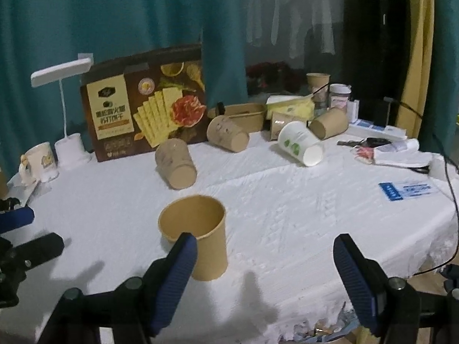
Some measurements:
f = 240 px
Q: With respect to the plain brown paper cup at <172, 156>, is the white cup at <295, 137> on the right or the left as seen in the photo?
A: Right.
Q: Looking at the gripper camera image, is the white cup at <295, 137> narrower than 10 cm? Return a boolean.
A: True
